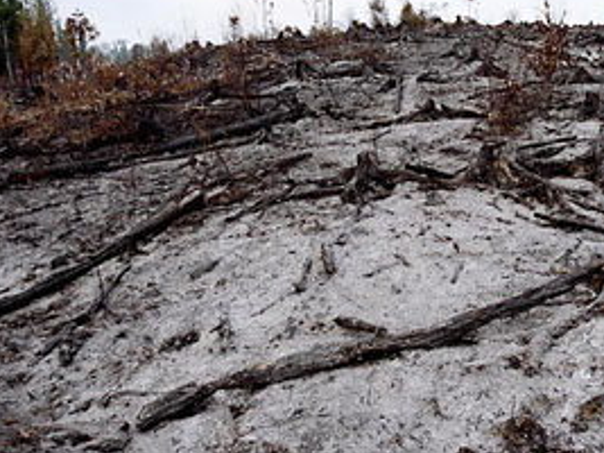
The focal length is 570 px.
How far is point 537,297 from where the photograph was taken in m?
3.61

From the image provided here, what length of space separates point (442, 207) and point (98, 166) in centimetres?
556

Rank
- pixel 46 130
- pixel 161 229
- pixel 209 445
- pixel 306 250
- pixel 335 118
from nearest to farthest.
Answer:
pixel 209 445
pixel 306 250
pixel 161 229
pixel 335 118
pixel 46 130

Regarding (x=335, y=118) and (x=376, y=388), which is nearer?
(x=376, y=388)

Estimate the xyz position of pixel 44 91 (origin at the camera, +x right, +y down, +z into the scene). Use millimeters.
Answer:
(-6677, -3554, 17011)

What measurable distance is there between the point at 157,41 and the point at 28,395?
1759 cm

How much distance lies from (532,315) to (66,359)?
3.20 meters

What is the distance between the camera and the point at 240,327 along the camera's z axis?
4.23 m

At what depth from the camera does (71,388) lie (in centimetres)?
395

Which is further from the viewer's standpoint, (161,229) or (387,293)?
(161,229)

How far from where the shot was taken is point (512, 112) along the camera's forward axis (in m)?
8.22

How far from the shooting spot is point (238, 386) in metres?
3.42

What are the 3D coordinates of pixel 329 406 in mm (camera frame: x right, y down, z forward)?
(167, 993, 3118)

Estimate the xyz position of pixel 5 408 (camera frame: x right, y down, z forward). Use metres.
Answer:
(-1.76, 1.12, 3.81)

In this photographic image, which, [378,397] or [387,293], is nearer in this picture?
[378,397]

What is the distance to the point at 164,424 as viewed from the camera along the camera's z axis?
3283 millimetres

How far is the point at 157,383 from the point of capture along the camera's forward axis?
12.4ft

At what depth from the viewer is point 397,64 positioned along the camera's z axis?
13173 mm

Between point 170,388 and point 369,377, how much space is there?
126cm

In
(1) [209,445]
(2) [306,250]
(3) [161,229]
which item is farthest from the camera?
(3) [161,229]

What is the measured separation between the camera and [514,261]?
13.9ft

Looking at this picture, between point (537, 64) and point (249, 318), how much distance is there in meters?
7.98

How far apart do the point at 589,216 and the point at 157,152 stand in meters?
6.49
